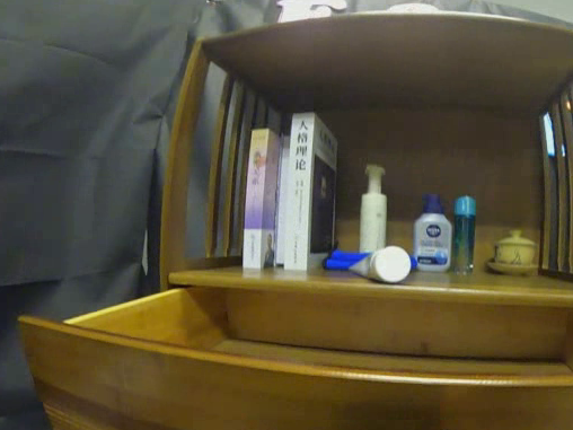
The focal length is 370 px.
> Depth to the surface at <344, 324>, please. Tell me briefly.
The surface at <344, 324> has a depth from the camera of 44.9 centimetres.
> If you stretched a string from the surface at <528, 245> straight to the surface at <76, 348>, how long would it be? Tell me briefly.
Measured point to point, the surface at <528, 245> and the surface at <76, 348> are 59.4 centimetres apart.
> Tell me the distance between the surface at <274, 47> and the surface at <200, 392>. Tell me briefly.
The real-world distance between the surface at <274, 47> and the surface at <200, 392> is approximately 52.8 centimetres.
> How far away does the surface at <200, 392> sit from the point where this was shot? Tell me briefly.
Relative to the camera, the surface at <200, 392> sits at a depth of 16.0 centimetres.
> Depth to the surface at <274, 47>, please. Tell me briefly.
The surface at <274, 47> appears at a camera distance of 51.4 centimetres.
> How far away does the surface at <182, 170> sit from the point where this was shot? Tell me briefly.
The surface at <182, 170> is at a depth of 47.6 centimetres.
